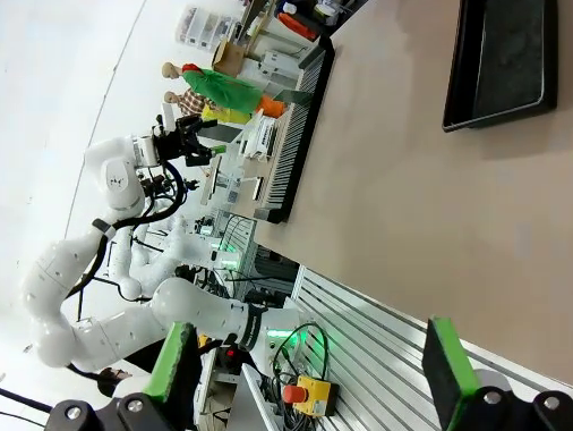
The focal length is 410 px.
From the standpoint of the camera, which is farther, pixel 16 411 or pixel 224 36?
pixel 224 36

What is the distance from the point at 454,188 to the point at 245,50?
5.197m

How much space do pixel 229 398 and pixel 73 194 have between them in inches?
151.90

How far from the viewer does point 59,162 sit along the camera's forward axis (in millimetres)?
4785

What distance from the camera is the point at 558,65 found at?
0.919 feet

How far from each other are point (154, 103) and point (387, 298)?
518.5 cm

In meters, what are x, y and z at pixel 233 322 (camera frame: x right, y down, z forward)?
(-0.137, 0.276, 1.024)

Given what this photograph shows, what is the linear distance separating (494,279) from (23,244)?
584.6 cm

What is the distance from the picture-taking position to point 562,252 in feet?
0.801

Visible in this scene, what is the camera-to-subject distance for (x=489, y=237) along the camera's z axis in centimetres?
32.6

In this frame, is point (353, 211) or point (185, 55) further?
point (185, 55)

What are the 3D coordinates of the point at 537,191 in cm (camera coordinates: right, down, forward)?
(20.0, -1.9, 28.3)

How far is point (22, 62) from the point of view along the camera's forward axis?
173.68 inches

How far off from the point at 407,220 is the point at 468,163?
0.365 feet

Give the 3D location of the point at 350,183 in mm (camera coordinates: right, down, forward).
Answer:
(105, -53, 662)

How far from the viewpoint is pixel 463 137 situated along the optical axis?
399 mm

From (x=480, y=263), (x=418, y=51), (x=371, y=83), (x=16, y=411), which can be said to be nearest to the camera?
(x=480, y=263)

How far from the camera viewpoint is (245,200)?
2.525 metres

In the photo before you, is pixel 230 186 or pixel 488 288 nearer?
pixel 488 288

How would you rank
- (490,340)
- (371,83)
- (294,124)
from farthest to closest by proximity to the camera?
(294,124)
(371,83)
(490,340)

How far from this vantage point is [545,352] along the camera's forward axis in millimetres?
234

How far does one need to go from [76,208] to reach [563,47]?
5.497 metres

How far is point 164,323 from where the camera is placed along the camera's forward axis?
38.25 inches
